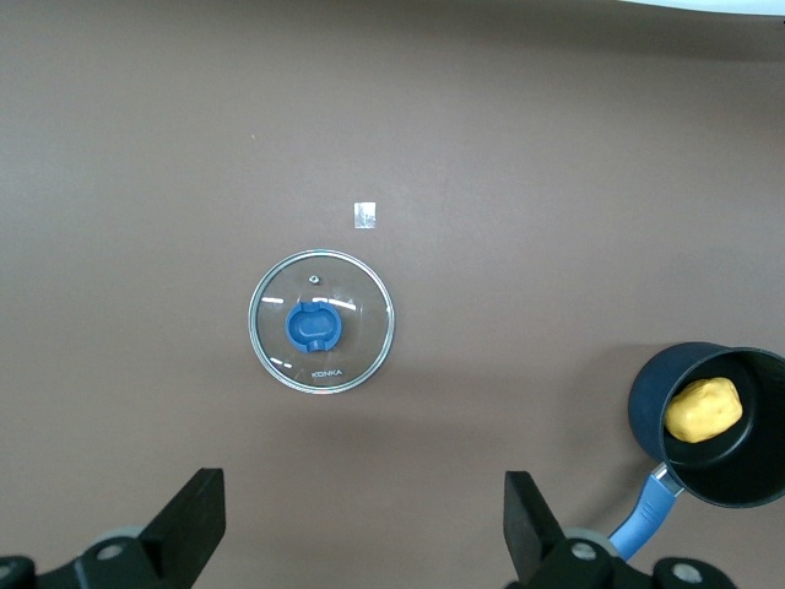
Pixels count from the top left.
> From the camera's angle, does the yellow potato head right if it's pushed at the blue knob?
No.
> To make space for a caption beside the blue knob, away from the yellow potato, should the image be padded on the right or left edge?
Left.
